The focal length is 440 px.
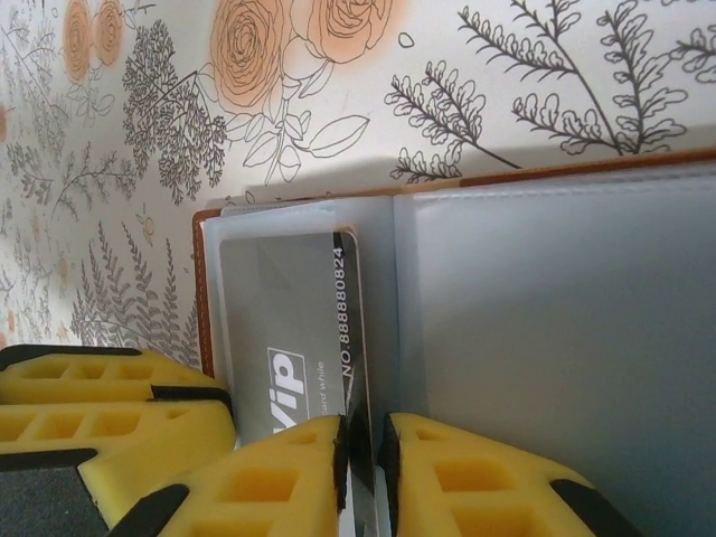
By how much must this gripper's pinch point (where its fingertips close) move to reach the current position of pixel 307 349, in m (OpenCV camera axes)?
(-0.014, -0.017, 0.006)

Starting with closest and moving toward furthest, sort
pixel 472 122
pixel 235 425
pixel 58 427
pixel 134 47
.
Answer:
pixel 472 122
pixel 58 427
pixel 235 425
pixel 134 47

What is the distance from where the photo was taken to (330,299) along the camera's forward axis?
9.2cm

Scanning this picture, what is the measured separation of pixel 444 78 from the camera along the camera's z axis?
3.47 inches

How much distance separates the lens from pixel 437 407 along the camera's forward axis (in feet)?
0.279

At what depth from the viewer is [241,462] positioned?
0.233ft

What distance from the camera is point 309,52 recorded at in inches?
4.42

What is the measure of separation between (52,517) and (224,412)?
4.4cm

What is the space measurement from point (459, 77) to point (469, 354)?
54 millimetres

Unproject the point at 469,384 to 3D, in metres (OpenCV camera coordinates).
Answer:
(0.020, 0.021, 0.080)

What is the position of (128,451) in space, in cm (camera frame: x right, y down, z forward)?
(-5.3, 4.2, 9.9)

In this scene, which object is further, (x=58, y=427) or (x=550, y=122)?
(x=58, y=427)

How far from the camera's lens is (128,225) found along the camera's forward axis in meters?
0.196

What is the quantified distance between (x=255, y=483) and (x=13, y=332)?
0.409m

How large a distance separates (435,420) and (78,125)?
237 millimetres

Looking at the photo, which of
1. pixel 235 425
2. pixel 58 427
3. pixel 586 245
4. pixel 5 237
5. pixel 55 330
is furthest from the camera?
pixel 5 237

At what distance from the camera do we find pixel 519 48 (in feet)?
0.256

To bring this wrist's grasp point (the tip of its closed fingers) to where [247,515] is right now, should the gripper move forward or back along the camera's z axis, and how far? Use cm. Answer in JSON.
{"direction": "back", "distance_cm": 3.5}

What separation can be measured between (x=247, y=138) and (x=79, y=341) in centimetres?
19.8

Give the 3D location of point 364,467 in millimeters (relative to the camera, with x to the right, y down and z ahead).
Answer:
(1, 42, 91)

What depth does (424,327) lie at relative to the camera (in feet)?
0.278

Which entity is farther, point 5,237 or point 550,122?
point 5,237

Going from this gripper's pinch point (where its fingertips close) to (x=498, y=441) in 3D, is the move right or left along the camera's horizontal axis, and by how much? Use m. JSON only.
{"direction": "right", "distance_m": 0.023}

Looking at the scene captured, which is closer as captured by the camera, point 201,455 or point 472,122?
point 472,122

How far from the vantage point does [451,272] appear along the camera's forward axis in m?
0.080

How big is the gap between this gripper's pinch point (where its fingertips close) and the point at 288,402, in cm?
2.4

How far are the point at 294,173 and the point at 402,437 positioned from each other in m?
0.075
